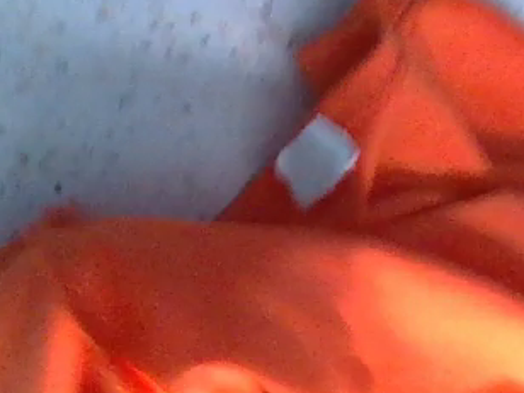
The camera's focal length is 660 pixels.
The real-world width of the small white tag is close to 2.3 centimetres.
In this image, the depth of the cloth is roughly 25.5 centimetres.
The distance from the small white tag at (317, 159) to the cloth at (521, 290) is 11.3 centimetres.
